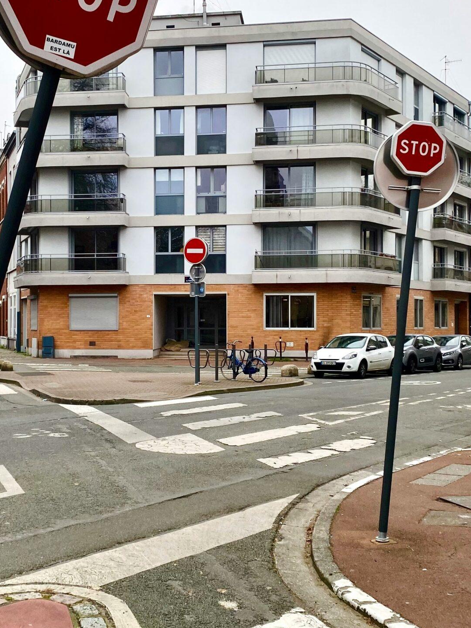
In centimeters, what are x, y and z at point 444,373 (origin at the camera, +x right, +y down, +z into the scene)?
(777, 222, 2959)

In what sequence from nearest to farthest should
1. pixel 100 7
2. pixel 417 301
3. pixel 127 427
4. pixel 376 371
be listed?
pixel 100 7 → pixel 127 427 → pixel 376 371 → pixel 417 301

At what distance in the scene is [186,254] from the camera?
20017mm

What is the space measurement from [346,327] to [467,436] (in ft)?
82.1

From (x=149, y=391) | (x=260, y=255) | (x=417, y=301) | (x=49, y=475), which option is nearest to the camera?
(x=49, y=475)

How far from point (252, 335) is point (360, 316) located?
17.6 feet

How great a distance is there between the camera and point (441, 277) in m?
47.1

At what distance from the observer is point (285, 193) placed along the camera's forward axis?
37.0 m

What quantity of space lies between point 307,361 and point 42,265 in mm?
13646

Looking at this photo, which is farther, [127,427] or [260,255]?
[260,255]

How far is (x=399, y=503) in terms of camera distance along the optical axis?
23.0 feet

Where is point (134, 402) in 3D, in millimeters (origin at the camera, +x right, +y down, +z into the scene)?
(-1960, 1711, 14829)

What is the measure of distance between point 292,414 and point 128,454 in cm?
477

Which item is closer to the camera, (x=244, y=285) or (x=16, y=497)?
(x=16, y=497)

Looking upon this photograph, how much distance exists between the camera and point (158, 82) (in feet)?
122

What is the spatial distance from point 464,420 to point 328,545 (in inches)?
343

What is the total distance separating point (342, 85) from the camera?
3637 cm

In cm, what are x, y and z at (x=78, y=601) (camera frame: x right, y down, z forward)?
(-88, 160, 423)

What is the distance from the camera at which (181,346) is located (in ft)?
127

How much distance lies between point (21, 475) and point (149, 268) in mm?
29762

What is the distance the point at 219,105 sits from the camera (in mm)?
37160

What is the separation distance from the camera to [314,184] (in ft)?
122

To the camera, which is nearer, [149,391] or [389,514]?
[389,514]
